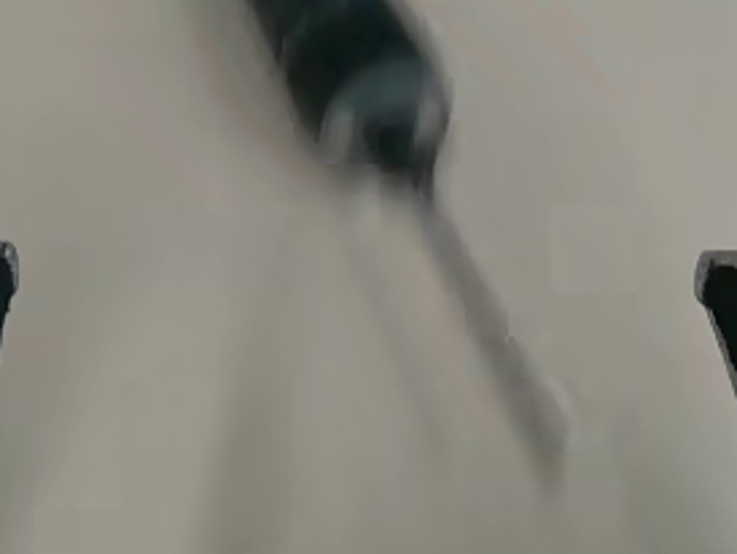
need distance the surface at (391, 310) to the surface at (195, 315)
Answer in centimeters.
4.3

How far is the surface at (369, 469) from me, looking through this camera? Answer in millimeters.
211

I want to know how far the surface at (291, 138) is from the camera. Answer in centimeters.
26.8

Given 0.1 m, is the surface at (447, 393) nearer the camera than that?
no

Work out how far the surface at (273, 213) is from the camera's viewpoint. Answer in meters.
0.249

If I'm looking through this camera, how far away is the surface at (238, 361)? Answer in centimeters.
22.0

